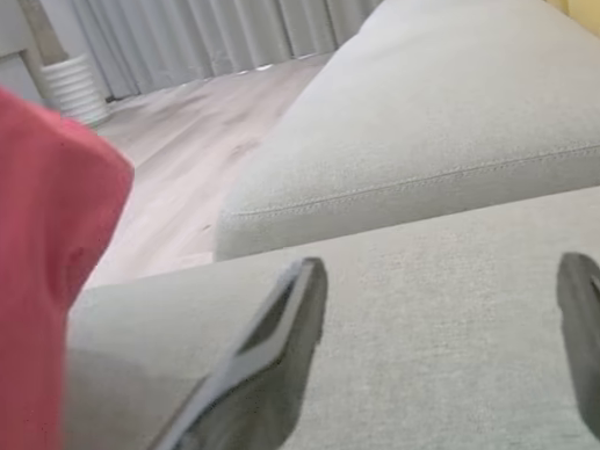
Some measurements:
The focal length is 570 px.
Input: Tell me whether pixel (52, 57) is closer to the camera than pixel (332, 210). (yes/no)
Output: no
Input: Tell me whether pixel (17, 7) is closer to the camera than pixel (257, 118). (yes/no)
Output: no
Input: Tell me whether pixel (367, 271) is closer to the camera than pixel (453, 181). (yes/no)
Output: yes
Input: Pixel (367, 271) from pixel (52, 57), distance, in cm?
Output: 355.2
